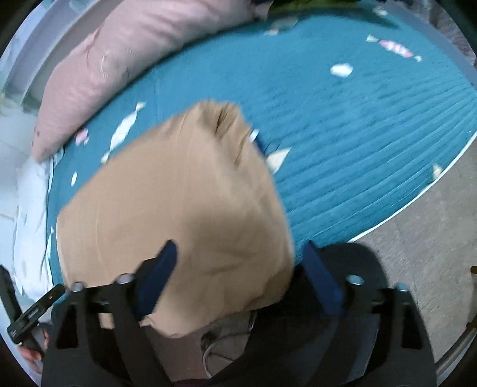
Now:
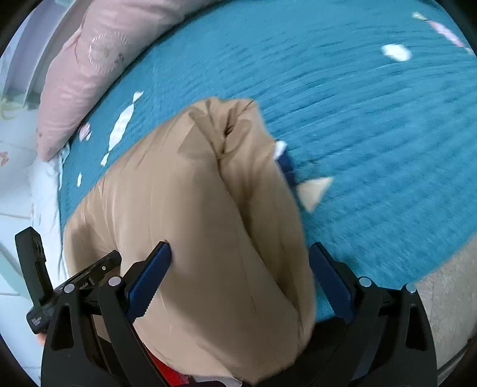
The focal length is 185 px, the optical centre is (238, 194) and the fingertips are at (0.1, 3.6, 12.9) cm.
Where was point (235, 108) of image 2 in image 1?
[225, 107]
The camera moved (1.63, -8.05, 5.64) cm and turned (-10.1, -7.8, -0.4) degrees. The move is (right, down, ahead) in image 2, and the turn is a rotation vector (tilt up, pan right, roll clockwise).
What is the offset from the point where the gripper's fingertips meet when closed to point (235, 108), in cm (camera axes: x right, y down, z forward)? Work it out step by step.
Same point in image 1: (225, 107)
Lens distortion: too large to triangulate
Depth by eye ≈ 14.0 cm
Right of the camera ≈ -0.3 cm
Down from the camera ≈ -7.1 cm
Offset = (right, down, depth) - fingertips = (-0.3, -7.1, 14.0) - (0.1, 3.6, 12.9) = (-0.4, -10.7, 1.1) cm
Between the fingers? no
